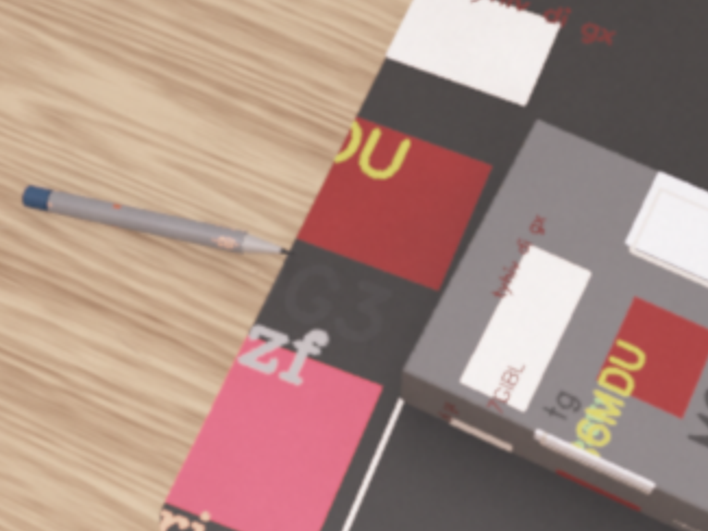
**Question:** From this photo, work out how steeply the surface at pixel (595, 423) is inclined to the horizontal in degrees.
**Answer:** 0°

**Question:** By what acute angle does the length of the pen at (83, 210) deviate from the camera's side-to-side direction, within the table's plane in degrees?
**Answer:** 14°

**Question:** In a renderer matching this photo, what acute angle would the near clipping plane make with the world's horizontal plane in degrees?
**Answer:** 26°

